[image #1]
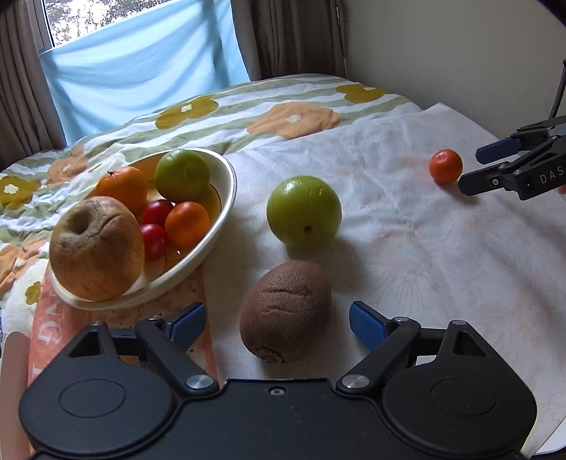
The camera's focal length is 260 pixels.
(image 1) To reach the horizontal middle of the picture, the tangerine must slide right.
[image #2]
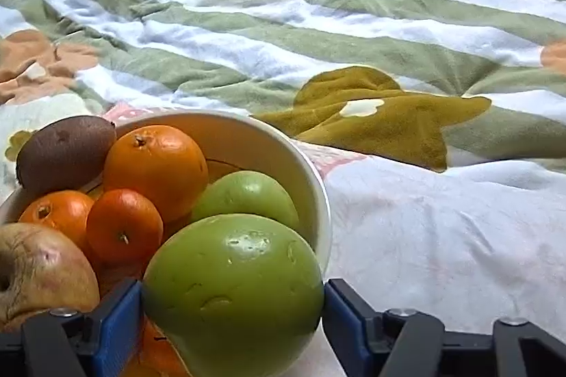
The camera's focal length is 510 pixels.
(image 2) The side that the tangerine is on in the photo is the left.
